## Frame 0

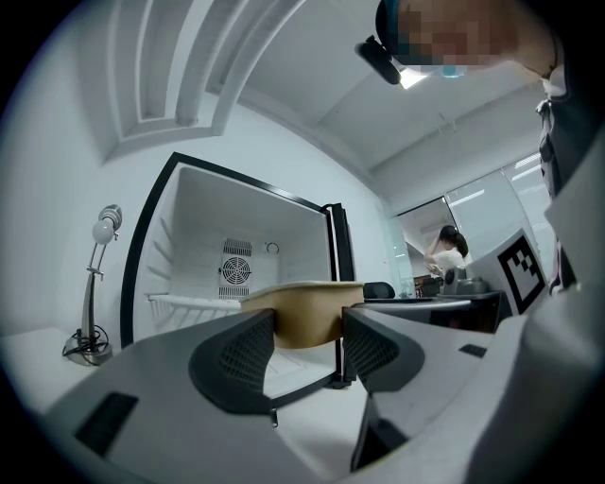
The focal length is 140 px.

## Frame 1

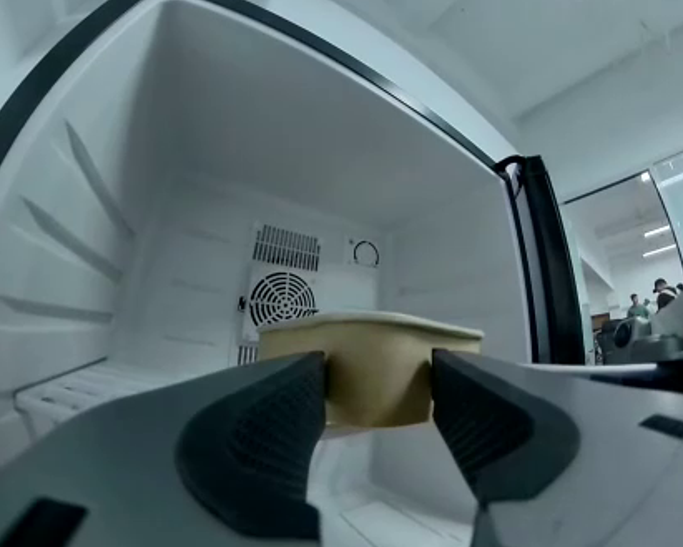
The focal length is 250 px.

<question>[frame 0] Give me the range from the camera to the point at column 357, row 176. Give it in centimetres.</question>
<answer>The point at column 357, row 176 sits 187.2 cm from the camera.</answer>
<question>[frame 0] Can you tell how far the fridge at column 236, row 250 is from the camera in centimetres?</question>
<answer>Seen from the camera, the fridge at column 236, row 250 lies at a depth of 42.6 cm.</answer>
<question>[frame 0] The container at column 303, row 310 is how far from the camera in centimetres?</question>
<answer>From where the picture was taken, the container at column 303, row 310 is about 9.1 cm away.</answer>
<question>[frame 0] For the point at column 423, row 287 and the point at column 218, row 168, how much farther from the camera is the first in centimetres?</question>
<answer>Compared with the point at column 218, row 168, the point at column 423, row 287 is farther from the lens by 273.3 cm.</answer>
